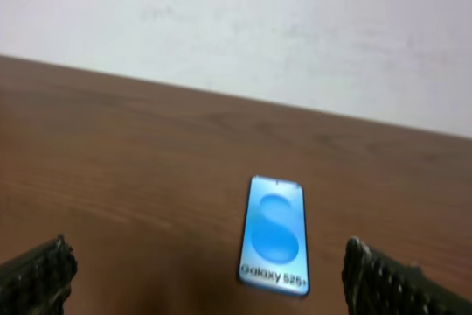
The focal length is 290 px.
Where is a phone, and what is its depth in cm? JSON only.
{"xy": [274, 259], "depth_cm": 30.9}
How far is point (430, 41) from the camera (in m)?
0.486
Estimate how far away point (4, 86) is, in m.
0.515
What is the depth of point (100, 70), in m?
0.597
